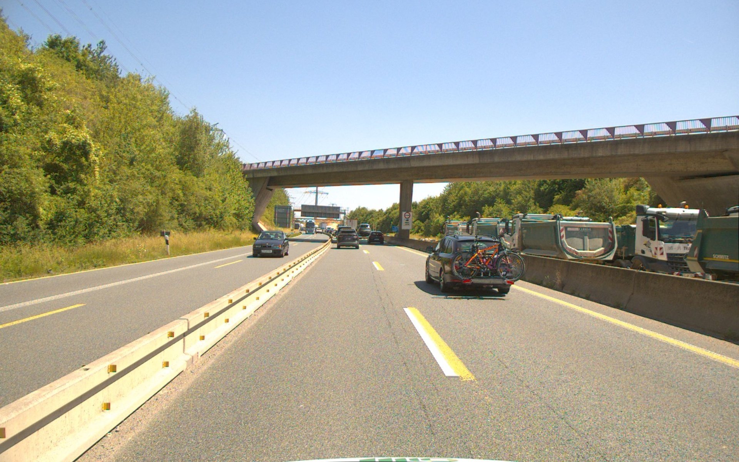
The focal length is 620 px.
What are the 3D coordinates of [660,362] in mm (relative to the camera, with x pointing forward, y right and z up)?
(7493, 3435, -1554)

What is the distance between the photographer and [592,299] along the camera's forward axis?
1468cm

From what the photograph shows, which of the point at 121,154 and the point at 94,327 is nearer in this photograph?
the point at 94,327

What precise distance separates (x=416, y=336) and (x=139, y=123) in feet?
123

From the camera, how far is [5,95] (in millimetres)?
24886

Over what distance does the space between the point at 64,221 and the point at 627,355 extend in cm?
2383

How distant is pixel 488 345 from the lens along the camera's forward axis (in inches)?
334

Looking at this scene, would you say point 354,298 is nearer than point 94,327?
No

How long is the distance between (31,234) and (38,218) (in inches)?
55.3

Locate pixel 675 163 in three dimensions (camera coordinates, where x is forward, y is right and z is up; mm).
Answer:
(48240, 23271, 4709)

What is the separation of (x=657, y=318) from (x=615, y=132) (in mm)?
40609

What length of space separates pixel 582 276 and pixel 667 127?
34394 mm

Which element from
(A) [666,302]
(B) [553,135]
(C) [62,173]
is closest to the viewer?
(A) [666,302]

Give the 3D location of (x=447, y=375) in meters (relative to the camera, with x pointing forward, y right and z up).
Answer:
(6.62, 0.77, -1.51)

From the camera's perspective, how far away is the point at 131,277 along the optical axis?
1871 centimetres

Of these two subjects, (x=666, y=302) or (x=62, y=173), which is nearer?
(x=666, y=302)

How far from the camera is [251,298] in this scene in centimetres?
1067

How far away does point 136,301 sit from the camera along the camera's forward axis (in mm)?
12824

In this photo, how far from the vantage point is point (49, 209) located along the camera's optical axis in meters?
25.2

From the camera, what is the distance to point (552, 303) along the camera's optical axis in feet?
44.9

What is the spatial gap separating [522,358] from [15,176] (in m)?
20.9

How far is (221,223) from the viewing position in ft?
206

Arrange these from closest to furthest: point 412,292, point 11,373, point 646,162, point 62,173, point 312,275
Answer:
point 11,373, point 412,292, point 312,275, point 62,173, point 646,162
